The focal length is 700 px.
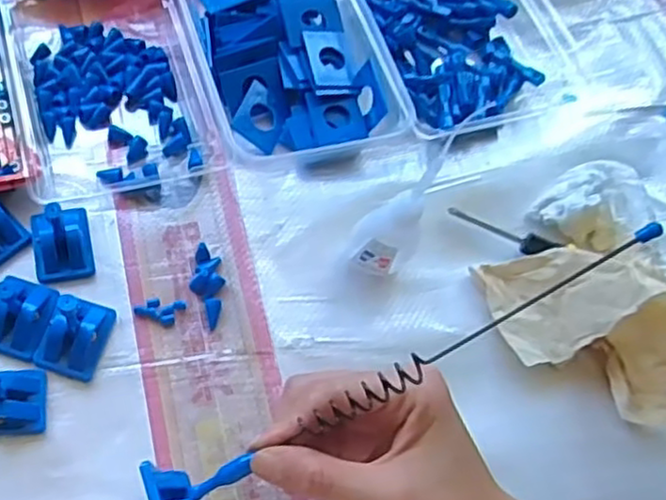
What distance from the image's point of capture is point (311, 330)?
1.309 ft

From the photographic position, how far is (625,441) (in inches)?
16.05

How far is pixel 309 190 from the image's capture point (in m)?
0.451

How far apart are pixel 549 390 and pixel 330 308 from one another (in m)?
0.123

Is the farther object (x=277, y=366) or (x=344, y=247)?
(x=344, y=247)

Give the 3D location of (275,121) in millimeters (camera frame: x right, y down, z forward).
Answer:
(-41, -80, 461)

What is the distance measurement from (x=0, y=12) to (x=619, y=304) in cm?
39.6

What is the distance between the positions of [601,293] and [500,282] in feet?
0.169

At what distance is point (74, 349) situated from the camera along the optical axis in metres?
0.352

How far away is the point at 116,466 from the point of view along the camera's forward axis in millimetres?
337

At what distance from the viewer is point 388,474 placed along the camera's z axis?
29.5cm

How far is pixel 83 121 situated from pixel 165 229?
97 mm

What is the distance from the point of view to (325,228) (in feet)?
1.442

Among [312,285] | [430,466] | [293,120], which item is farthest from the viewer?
[293,120]

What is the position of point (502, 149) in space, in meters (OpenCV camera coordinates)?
(0.100, -0.061, 0.499)

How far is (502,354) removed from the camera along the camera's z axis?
413mm

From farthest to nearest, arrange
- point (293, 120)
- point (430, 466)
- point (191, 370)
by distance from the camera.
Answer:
1. point (293, 120)
2. point (191, 370)
3. point (430, 466)

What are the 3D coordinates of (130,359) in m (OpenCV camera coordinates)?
(-0.112, 0.060, 0.367)

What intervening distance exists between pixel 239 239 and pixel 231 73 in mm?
114

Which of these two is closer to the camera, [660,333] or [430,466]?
[430,466]

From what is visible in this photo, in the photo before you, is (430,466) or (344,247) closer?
(430,466)

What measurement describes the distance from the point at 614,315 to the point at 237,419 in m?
0.198

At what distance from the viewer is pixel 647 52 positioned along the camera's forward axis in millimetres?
564
